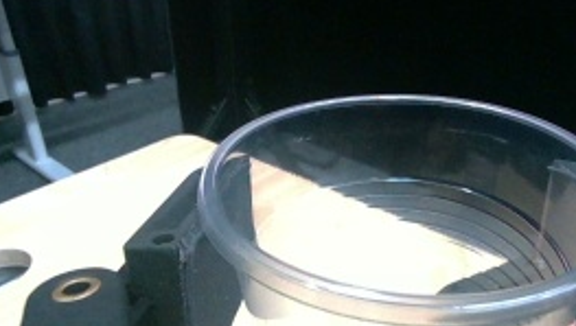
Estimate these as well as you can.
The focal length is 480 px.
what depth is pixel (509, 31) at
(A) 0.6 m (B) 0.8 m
B

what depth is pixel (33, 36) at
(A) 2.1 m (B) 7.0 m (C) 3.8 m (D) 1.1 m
A

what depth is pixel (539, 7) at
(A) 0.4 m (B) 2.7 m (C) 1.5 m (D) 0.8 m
D

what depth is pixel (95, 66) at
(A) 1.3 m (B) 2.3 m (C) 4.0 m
B

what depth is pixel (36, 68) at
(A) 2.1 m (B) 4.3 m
A

